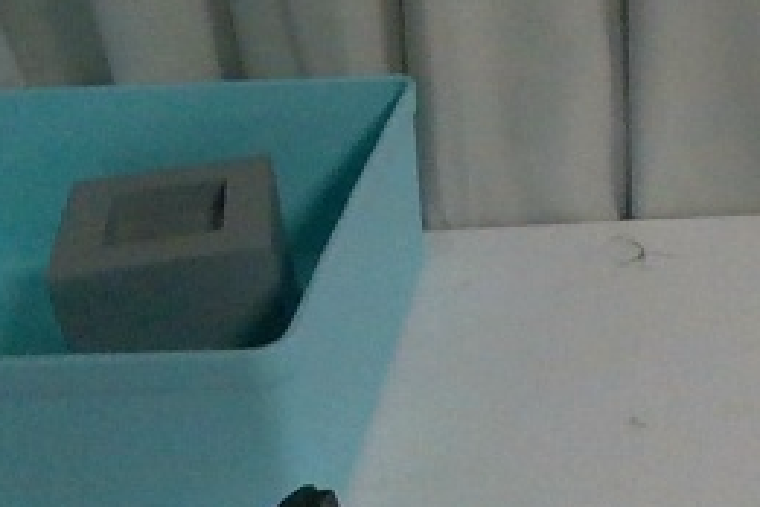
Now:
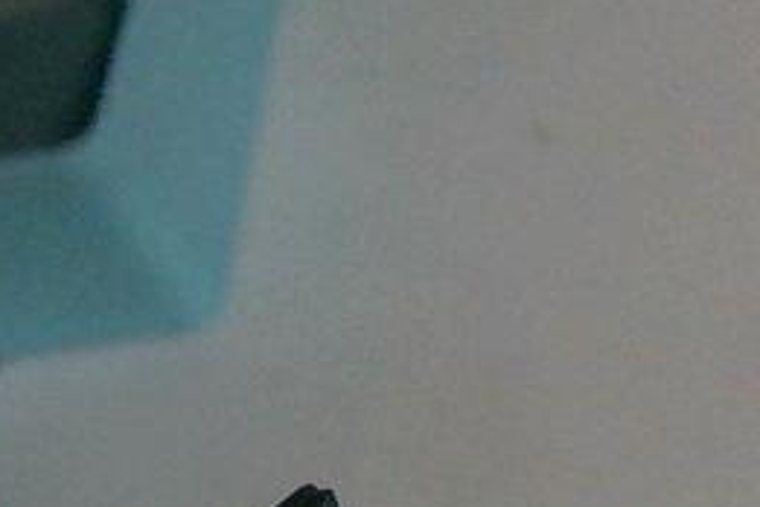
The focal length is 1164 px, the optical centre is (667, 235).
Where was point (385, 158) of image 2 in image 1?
[494, 426]
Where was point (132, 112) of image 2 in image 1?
[313, 330]
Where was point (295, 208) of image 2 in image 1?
[408, 458]
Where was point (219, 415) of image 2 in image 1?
out of view
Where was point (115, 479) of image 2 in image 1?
out of view
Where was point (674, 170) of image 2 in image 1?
[753, 464]
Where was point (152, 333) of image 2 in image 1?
out of view
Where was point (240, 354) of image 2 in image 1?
out of view
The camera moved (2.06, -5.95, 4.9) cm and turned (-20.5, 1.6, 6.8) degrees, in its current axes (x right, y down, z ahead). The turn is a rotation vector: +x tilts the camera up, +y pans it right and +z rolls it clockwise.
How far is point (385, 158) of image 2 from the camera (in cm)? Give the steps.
Match in image 1: (494, 426)
Lens distortion: small
Corrected for the turn = (494, 426) rotated by (20.5, -1.6, -6.8) degrees = (459, 27)
Parallax in y = 27 - 158 = -131 px
Pixels from centre = 27 - 235 = -208 px
Depth = (focal length * move down - pixels from centre * move ahead) / parallax = (1164 * (-5.95) - (-208) * 4.9) / (-131) = (-6925.8 - (-1019.2)) / (-131) = -5906.6 / (-131) = 45.1 cm
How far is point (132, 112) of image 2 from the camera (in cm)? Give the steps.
Match in image 1: (313, 330)
Lens distortion: small
Corrected for the turn = (313, 330) rotated by (20.5, -1.6, -6.8) degrees = (255, -49)
Parallax in y = -49 - 112 = -161 px
Pixels from centre = -49 - 235 = -284 px
Depth = (focal length * move down - pixels from centre * move ahead) / parallax = (1164 * (-5.95) - (-284) * 4.9) / (-161) = (-6925.8 - (-1391.6)) / (-161) = -5534.2 / (-161) = 34.4 cm
